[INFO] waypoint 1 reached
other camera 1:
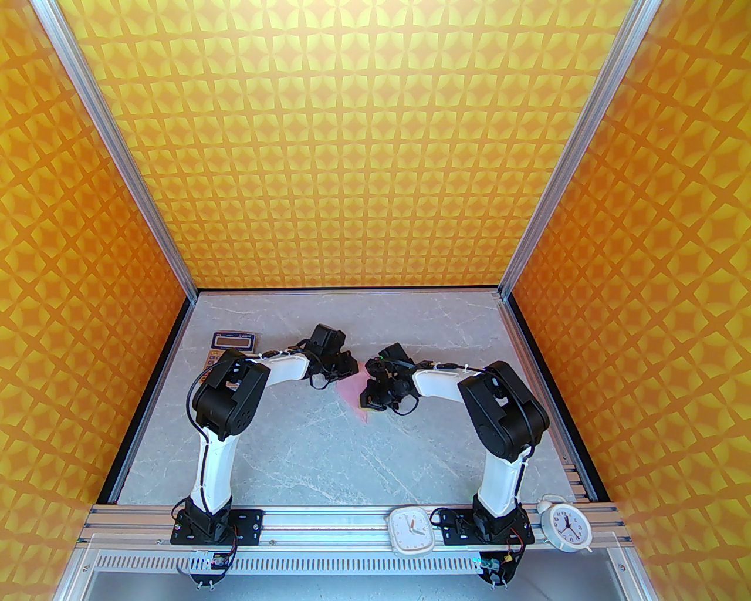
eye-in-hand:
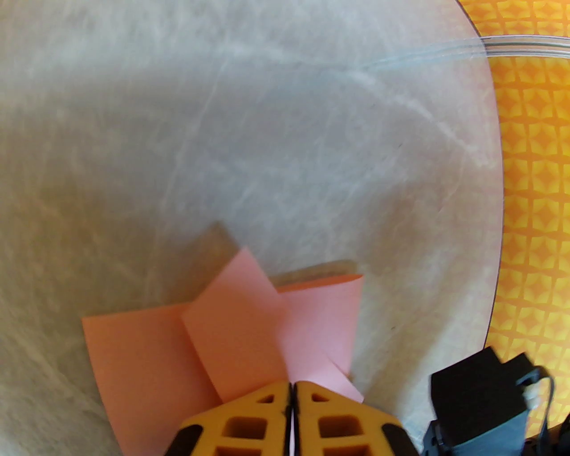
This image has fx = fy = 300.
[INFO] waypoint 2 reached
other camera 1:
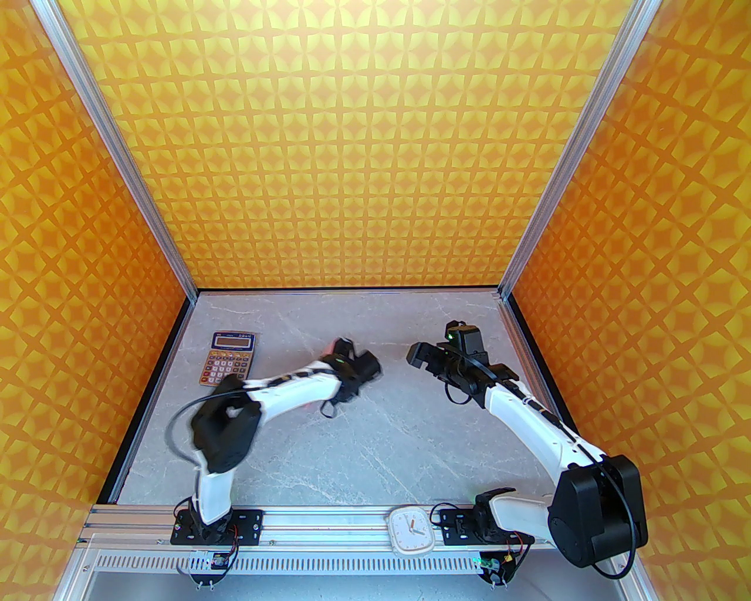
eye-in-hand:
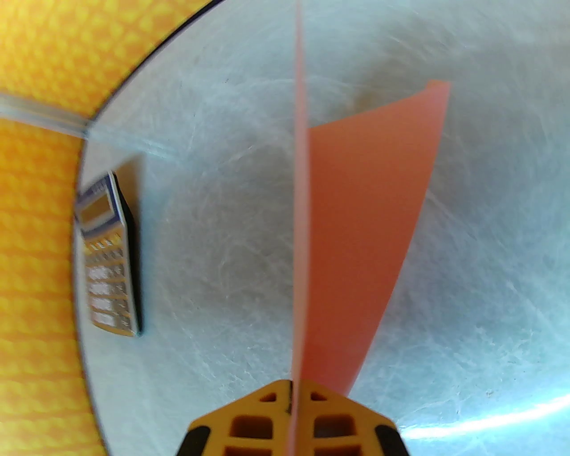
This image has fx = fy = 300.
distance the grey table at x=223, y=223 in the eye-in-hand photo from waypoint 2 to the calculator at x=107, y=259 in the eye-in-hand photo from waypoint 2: 17.0cm.
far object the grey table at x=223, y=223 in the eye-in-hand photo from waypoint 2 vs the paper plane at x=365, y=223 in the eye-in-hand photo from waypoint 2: The grey table.
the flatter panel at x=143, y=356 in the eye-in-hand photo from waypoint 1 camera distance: 6.4cm.
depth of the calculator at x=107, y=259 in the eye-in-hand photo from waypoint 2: 29.3cm.
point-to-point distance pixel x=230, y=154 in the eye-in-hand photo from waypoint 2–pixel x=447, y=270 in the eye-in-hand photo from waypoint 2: 17.9cm.
